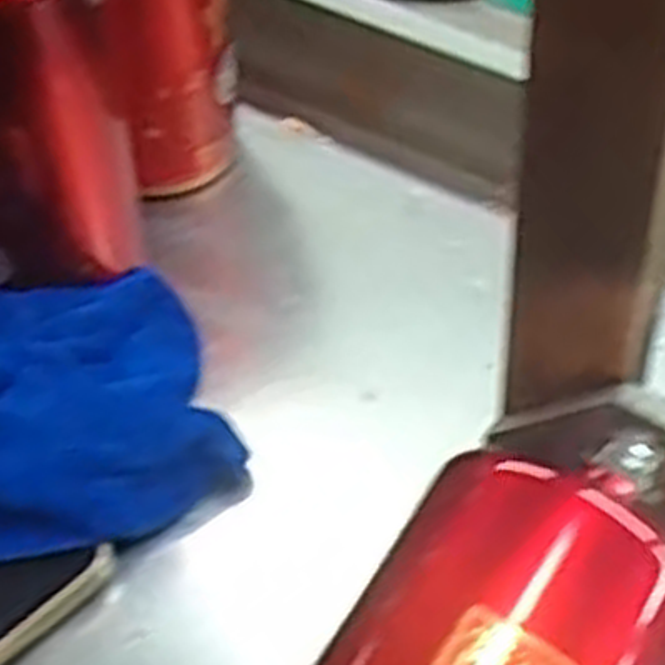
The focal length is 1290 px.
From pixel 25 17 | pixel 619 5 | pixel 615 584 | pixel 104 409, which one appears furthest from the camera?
pixel 104 409

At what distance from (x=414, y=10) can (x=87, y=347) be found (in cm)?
28.8

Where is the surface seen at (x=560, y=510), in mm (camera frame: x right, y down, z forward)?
(57, 45, 322)

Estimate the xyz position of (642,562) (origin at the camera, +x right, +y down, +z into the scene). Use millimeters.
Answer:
(76, 56, 314)

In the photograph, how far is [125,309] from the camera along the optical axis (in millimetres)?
537

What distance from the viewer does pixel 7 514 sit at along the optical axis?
0.466m

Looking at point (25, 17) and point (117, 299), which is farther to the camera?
point (117, 299)

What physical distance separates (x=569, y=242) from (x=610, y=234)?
0.68 inches

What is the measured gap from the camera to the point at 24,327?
51.4 centimetres

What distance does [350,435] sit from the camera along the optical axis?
61.6 cm

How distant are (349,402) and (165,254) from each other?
0.367ft

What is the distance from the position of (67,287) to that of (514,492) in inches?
10.16

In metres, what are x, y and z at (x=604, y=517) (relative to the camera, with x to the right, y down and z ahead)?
(0.068, 0.046, 0.321)

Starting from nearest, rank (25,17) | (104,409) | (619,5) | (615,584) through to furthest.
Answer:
(619,5), (615,584), (25,17), (104,409)

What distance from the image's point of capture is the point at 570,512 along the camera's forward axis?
32.1 cm

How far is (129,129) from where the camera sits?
22.17 inches

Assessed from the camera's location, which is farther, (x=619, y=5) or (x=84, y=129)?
(x=84, y=129)

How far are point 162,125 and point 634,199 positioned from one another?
31.4 cm

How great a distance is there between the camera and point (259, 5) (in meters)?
0.619

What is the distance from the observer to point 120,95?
1.773 ft

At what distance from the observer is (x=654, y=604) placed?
311 millimetres

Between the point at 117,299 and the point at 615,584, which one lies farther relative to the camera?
the point at 117,299

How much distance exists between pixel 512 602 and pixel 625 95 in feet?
0.410
